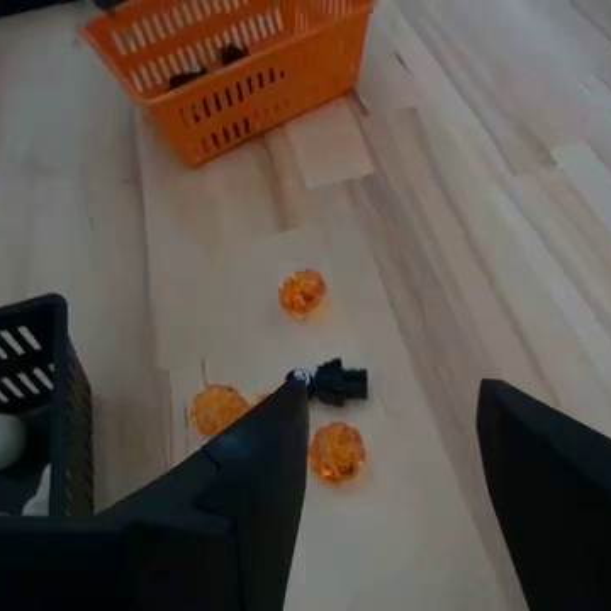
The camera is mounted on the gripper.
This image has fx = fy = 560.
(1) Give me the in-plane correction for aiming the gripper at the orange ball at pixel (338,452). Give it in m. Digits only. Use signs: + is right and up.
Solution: [-0.011, -0.073]
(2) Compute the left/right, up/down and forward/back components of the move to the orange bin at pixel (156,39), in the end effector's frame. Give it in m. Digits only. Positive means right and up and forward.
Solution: [-0.130, 0.094, 0.303]
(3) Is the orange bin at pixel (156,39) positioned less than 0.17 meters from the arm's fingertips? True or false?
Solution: false
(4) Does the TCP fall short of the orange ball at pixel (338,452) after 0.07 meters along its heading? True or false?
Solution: true
